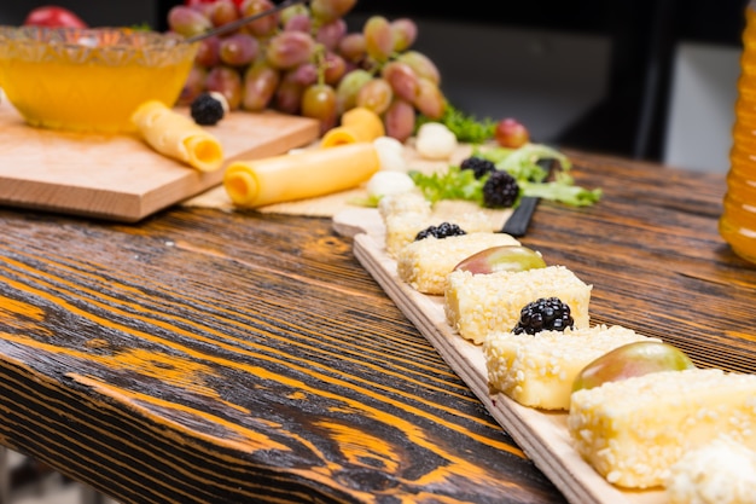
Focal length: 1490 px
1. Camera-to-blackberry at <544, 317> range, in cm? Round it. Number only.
57
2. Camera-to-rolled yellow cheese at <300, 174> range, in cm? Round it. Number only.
80
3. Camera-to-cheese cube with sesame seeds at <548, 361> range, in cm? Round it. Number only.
55
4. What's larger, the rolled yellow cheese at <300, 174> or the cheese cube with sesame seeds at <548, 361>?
rolled yellow cheese
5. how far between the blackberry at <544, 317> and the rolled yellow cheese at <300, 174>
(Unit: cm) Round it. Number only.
26
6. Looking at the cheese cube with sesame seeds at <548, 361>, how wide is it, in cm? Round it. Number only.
3
